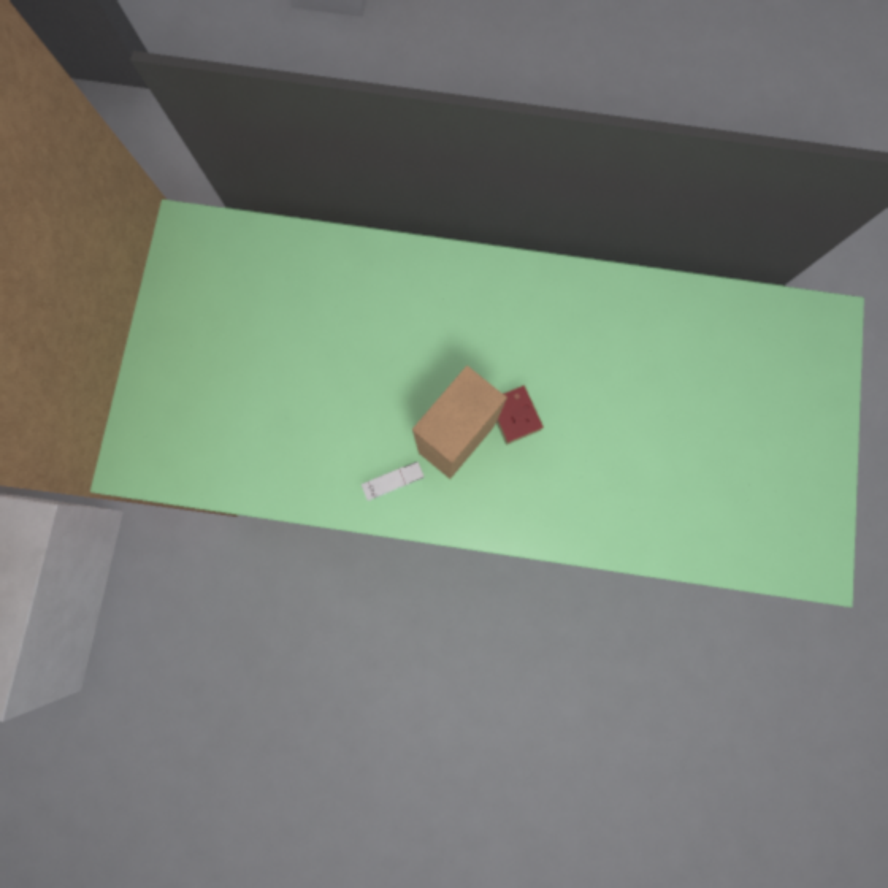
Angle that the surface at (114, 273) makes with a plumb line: 0 degrees
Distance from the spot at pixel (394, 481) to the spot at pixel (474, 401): 27.6 centimetres
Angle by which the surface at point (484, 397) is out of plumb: 90 degrees
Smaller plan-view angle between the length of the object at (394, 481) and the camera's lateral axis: 23 degrees
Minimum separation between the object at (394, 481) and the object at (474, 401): 1.3 centimetres
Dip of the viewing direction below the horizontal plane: 81 degrees
